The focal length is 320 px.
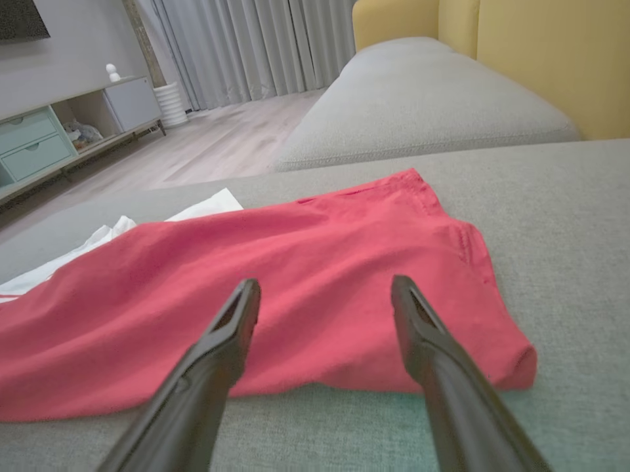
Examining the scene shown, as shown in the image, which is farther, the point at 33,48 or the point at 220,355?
the point at 33,48

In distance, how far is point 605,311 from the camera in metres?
0.158

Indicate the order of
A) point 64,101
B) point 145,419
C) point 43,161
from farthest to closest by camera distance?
1. point 64,101
2. point 43,161
3. point 145,419

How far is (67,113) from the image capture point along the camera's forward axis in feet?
7.881

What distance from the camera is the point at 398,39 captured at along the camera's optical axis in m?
2.272

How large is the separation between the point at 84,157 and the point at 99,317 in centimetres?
251.3

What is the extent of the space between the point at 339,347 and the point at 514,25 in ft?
3.673

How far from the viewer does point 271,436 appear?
0.146 metres

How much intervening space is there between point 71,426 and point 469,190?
33.0cm

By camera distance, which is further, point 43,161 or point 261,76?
point 261,76

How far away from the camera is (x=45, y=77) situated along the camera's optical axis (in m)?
2.309

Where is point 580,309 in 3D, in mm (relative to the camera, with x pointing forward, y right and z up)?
(161, 139, -38)

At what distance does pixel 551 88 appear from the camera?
0.671m

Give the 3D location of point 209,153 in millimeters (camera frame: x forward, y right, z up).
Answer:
(2173, -691, 539)

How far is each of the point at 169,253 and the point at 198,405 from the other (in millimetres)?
176

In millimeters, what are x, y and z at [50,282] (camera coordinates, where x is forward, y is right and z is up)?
(214, -177, -31)

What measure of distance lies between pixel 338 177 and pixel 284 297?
0.227 metres

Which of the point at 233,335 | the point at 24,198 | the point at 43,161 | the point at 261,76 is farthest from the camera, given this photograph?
the point at 261,76

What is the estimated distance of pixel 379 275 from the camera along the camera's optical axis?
0.566ft

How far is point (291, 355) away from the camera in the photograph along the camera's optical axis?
163 mm

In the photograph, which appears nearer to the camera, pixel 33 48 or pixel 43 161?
pixel 43 161

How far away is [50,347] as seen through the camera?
0.198 meters

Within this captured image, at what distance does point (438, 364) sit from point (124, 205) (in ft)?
1.602
